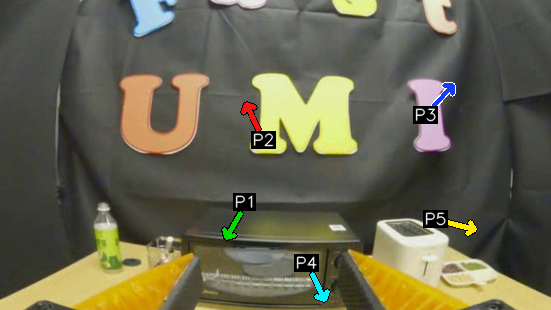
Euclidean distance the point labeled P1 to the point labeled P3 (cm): 101
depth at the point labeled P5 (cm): 94
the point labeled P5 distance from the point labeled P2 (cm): 105
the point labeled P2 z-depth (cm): 94
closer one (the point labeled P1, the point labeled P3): point labeled P1
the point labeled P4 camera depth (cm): 49
